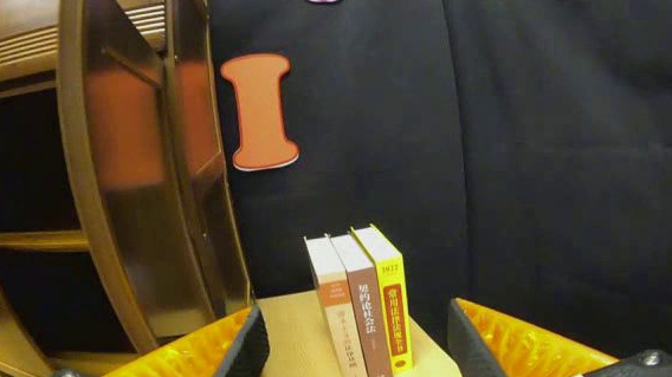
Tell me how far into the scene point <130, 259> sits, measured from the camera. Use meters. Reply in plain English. About 0.157 m from the camera.
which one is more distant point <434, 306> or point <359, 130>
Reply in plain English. Point <434, 306>, I'd say.
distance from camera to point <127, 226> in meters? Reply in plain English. Roughly 0.166 m.
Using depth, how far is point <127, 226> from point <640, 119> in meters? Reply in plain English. Looks like 0.857 m.
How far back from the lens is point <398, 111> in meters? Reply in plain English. Depth: 1.060 m.
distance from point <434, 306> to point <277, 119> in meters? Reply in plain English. About 0.866 m, straight-line.
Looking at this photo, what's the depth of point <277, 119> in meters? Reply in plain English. Estimated at 0.970 m.
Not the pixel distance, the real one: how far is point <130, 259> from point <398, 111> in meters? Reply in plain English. Straight line: 0.987 m.
